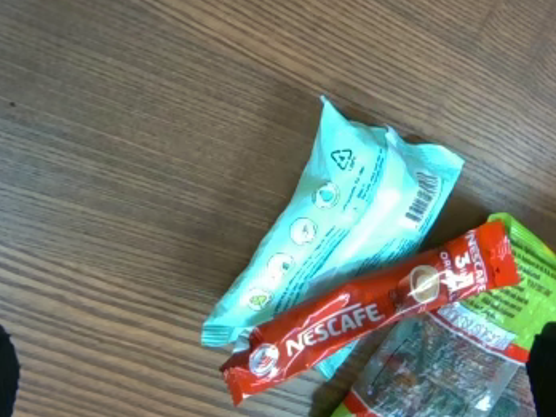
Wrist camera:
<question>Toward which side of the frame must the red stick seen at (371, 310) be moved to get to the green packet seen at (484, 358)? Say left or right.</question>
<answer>right</answer>
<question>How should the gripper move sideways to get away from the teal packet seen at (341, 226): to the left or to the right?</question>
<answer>left</answer>
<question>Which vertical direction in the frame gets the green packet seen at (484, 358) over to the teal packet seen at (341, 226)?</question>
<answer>up</answer>
